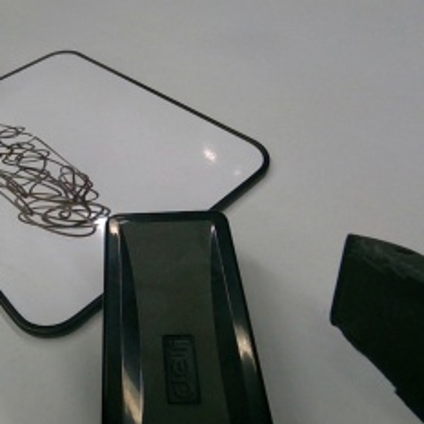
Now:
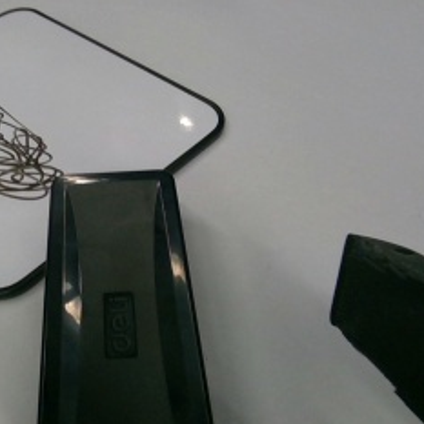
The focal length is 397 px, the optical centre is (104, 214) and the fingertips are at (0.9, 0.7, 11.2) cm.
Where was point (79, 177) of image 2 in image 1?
[132, 217]
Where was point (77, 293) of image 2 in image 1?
[136, 334]
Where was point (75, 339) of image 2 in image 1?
[136, 382]
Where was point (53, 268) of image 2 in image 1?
[111, 308]
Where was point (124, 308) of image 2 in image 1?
[185, 351]
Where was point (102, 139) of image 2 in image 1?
[148, 177]
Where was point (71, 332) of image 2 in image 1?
[132, 374]
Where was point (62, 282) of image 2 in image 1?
[120, 323]
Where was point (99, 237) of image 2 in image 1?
[155, 277]
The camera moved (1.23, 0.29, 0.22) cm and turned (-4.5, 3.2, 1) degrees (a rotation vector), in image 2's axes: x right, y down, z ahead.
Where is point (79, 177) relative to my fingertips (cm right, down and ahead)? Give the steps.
Same point in image 1: (132, 217)
Lens distortion: small
Without the rotation = (132, 217) rotated by (4.5, -3.2, -1) degrees = (110, 185)
Parallax in x = 110 - 79 = 31 px
Pixels from centre = 110 - 104 = 6 px
Depth = (focal length · move right - pixels from centre · move ahead) / parallax = (397 · 1.23 - 6 · 0.22) / 31 = (488.31 - 1.32) / 31 = 486.99 / 31 = 15.7 cm
Right of the camera = (x - centre x) · depth / focal length = (79 - 104) · 15.7 / 397 = -1.0 cm
Down from the camera = (y - centre y) · depth / focal length = (177 - 214) · 15.7 / 397 = -1.5 cm
From the fingertips = (right, down, depth) - fingertips = (-1.0, -1.5, 15.7) - (0.9, 0.7, 11.2) = (-1.9, -2.2, 4.5) cm
Between the fingers? no
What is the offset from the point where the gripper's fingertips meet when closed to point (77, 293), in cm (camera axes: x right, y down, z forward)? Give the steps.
Same point in image 1: (136, 334)
Lens distortion: small
Without the rotation = (136, 334) rotated by (4.5, -3.2, -1) degrees = (115, 300)
Parallax in x = 115 - 77 = 38 px
Pixels from centre = 115 - 104 = 11 px
Depth = (focal length · move right - pixels from centre · move ahead) / parallax = (397 · 1.23 - 11 · 0.22) / 38 = (488.31 - 2.42) / 38 = 485.89 / 38 = 12.8 cm
Right of the camera = (x - centre x) · depth / focal length = (77 - 104) · 12.8 / 397 = -0.9 cm
Down from the camera = (y - centre y) · depth / focal length = (293 - 214) · 12.8 / 397 = 2.5 cm
From the fingertips = (right, down, depth) - fingertips = (-0.9, 2.5, 12.8) - (0.9, 0.7, 11.2) = (-1.8, 1.8, 1.6) cm
Between the fingers? no
